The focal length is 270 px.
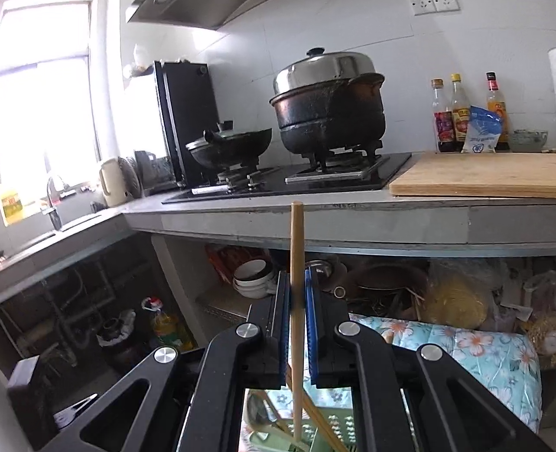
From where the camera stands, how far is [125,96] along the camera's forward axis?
1.203 meters

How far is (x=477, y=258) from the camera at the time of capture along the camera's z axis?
435 millimetres

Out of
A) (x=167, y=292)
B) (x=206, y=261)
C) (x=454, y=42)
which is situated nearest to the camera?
(x=454, y=42)

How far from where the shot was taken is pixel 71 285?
104.2 cm

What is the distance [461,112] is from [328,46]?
0.558m

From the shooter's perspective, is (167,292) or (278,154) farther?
(167,292)

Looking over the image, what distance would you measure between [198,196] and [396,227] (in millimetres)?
636

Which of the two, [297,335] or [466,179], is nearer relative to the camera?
[297,335]

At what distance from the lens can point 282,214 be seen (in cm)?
50.4

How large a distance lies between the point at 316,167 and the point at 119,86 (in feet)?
4.333

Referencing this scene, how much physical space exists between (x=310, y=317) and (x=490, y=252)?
401 mm

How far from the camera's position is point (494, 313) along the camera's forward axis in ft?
1.585

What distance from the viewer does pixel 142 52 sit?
1.117 m

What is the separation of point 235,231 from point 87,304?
3.729ft

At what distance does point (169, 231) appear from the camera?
2.615 feet

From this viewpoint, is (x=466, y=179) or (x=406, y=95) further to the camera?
(x=406, y=95)

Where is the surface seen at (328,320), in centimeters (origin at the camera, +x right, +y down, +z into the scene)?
(1.8, 3.4, 9.0)

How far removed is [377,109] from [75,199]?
161.0 centimetres

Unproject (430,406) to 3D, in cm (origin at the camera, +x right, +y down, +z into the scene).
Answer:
(3.9, 4.8, 4.9)

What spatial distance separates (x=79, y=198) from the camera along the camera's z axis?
127.4cm

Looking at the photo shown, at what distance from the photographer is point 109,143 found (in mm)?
1416

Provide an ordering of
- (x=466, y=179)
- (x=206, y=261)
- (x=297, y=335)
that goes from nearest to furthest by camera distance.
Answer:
(x=297, y=335), (x=466, y=179), (x=206, y=261)

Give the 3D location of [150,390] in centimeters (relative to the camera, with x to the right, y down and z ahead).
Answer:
(-3.6, 4.5, 5.7)
